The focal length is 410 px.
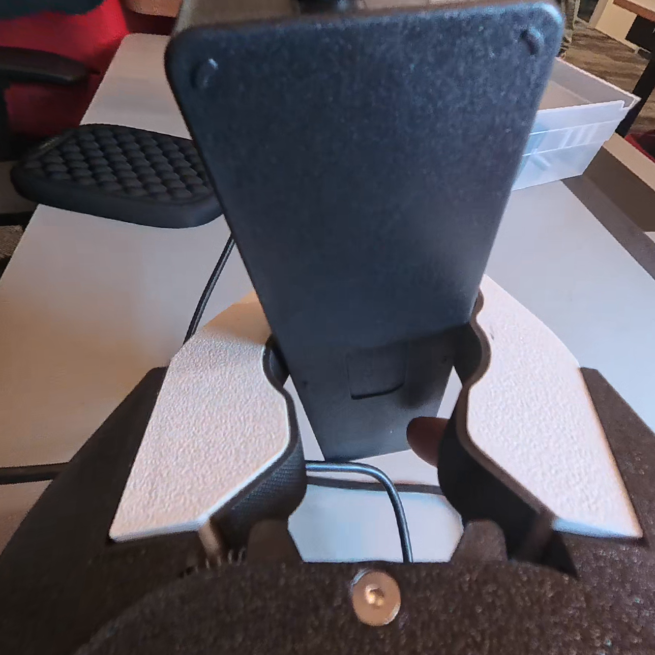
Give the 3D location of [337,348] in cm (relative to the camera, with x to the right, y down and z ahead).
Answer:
(0.3, 0.5, 9.7)

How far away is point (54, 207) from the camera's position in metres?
0.37

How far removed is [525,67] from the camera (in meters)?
0.05

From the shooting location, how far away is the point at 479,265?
0.08 m

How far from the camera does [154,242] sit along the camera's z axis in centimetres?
35.5

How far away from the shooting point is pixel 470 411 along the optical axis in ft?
0.25

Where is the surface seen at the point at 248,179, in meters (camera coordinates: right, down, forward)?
(-0.011, -0.021, 0.060)

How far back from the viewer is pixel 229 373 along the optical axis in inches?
3.64

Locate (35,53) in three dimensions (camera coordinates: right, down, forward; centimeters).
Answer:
(-44.9, -43.1, 68.4)

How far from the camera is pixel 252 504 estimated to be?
2.75 inches

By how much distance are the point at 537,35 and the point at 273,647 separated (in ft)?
0.26

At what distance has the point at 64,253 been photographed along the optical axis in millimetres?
340

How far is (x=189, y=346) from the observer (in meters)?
0.10
